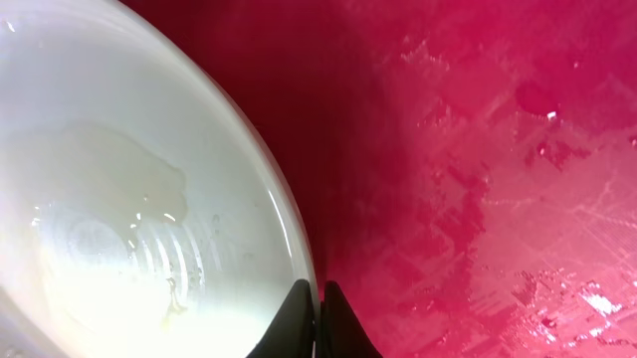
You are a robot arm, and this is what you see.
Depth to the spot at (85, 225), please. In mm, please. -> 119 mm
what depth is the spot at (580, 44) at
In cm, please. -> 6.9 cm
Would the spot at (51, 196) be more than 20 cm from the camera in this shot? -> no
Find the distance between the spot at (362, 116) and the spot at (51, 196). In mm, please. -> 118 mm
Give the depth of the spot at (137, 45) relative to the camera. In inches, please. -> 3.7 in
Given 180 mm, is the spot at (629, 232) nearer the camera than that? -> yes
